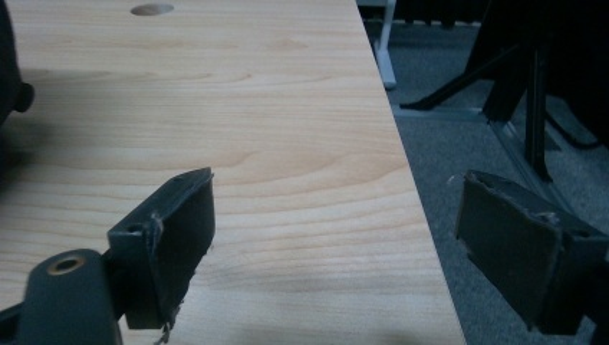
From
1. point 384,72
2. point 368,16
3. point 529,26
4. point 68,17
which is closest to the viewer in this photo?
point 68,17

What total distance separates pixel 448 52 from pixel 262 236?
6.460 feet

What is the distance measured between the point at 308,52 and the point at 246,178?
0.562 ft

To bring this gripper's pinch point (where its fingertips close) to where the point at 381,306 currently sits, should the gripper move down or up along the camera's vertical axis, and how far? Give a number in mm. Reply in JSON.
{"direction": "down", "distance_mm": 47}

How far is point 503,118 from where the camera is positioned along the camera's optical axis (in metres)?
1.268

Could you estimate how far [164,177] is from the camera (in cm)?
17.3

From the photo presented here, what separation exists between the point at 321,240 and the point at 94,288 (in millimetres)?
103

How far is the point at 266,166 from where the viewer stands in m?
0.181

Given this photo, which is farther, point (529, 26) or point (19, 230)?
point (529, 26)

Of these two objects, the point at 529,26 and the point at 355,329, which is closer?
the point at 355,329

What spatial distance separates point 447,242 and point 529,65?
0.725 meters

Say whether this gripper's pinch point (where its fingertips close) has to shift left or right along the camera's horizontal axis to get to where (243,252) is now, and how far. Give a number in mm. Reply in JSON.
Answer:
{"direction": "left", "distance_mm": 36}

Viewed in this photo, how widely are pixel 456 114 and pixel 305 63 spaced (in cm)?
122.8

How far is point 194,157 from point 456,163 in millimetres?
1107

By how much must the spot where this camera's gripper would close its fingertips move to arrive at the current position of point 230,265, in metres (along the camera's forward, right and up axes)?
(0.023, -0.041, -0.034)

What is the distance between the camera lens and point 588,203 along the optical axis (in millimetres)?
972

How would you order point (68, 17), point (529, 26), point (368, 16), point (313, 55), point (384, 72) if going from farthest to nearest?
point (368, 16) → point (384, 72) → point (529, 26) → point (68, 17) → point (313, 55)

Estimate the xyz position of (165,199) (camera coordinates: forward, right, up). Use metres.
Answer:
(0.075, -0.033, -0.006)

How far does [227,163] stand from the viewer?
182 mm

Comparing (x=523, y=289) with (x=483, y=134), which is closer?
(x=523, y=289)

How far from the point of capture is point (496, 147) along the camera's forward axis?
1.175m

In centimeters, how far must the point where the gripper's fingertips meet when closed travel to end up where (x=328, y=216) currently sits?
4.6

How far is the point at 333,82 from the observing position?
0.252 metres

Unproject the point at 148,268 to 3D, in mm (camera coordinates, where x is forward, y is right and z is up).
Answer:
(63, -32, -20)

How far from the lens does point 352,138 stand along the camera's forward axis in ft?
0.659

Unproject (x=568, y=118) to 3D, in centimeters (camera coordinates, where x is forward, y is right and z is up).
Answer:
(127.1, 108.4, 22.0)

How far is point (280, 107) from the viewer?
0.741 feet
